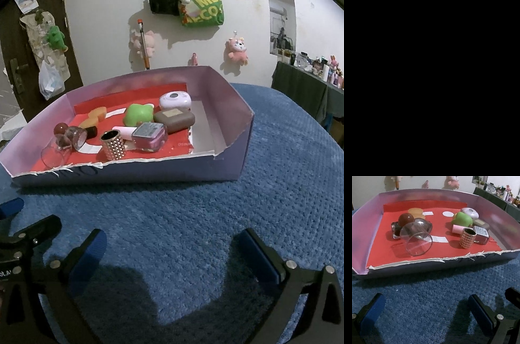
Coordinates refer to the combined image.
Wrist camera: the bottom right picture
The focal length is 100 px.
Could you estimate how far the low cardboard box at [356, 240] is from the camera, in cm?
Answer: 10.7cm
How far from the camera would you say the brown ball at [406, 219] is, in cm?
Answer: 14.7cm
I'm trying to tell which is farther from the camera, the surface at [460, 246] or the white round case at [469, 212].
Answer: the white round case at [469, 212]
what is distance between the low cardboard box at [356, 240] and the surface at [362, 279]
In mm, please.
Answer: 56mm
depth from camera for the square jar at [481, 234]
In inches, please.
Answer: 7.0in
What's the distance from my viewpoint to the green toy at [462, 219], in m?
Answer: 0.196m
